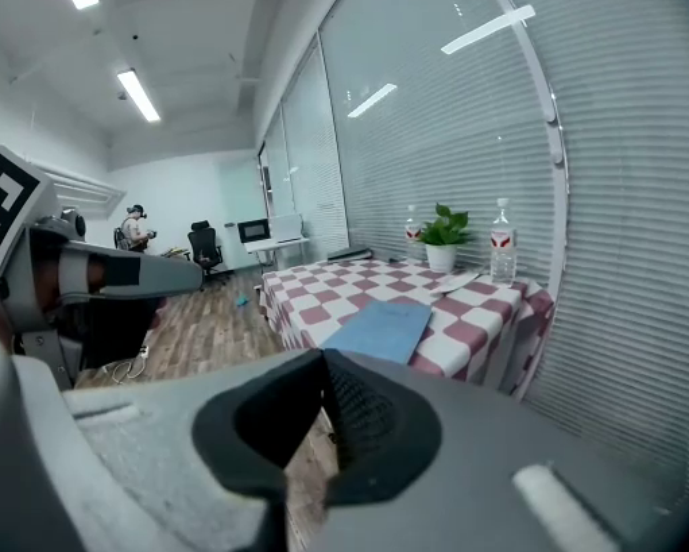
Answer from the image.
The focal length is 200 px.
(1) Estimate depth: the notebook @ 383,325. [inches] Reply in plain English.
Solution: The estimated depth of the notebook @ 383,325 from the camera is 15.6 in.
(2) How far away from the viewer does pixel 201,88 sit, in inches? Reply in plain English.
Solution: The z-distance from the camera to pixel 201,88 is 79.4 in.
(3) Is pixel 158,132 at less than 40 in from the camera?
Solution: no
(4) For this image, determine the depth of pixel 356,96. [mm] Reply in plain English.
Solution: Looking through the camera, pixel 356,96 is about 866 mm away.
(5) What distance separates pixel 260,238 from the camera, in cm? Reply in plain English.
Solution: The range from the camera to pixel 260,238 is 216.0 cm.
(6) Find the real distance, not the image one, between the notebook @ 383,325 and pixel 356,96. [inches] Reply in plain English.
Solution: The straight-line distance between the notebook @ 383,325 and pixel 356,96 is 45.7 in.
